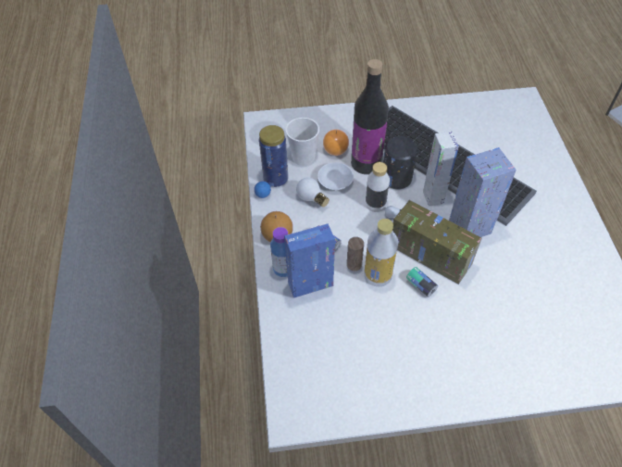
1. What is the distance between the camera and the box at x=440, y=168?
1.31 metres.
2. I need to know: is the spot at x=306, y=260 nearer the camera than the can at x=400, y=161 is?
Yes.
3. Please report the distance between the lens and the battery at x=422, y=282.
1.26 metres.
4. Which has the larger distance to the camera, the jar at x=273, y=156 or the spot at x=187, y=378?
The spot at x=187, y=378.
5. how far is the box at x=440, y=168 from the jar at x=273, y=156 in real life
0.37 metres.
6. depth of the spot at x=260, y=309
1.26 metres.
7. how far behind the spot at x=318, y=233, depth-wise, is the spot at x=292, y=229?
0.17 metres.
